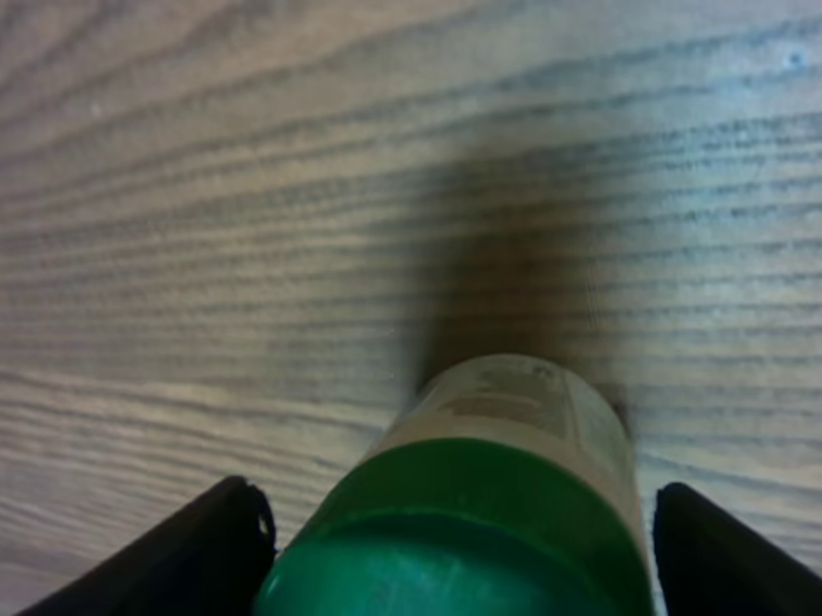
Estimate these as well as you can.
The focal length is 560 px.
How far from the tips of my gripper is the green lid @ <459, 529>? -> About 0.024 meters.
